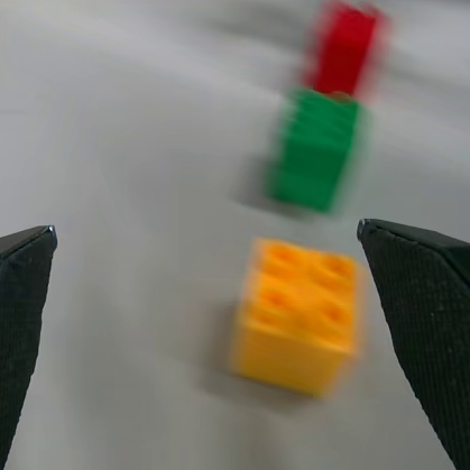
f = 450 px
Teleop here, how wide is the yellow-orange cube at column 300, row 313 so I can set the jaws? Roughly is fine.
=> 3 cm
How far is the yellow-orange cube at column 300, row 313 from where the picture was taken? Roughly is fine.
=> 12 cm
